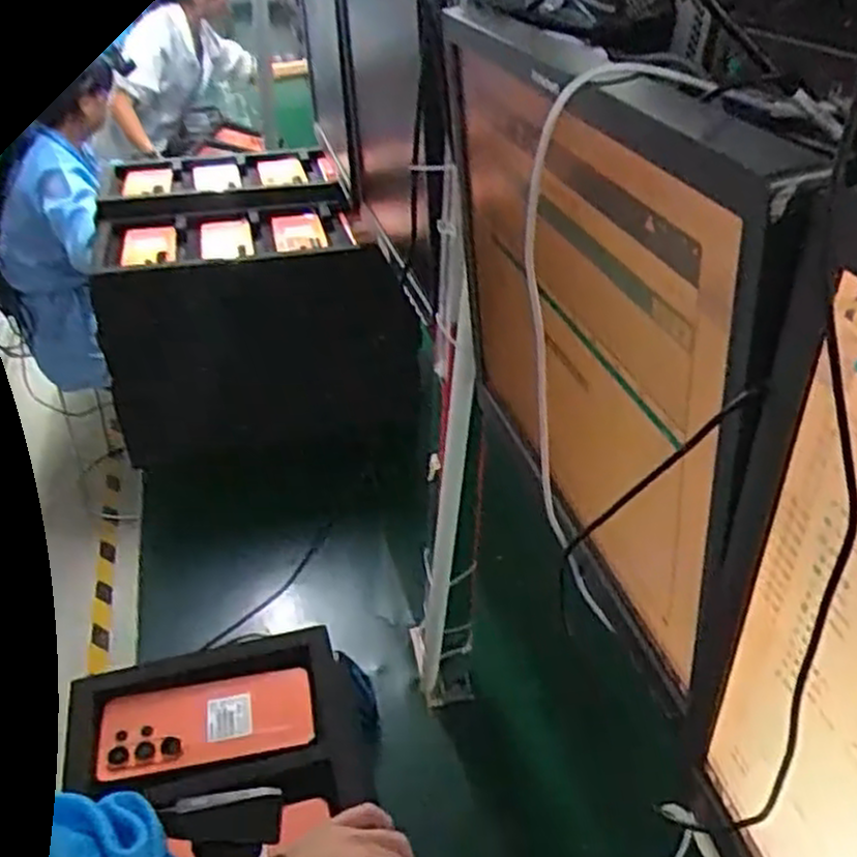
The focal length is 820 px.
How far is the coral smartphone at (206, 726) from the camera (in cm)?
66.9
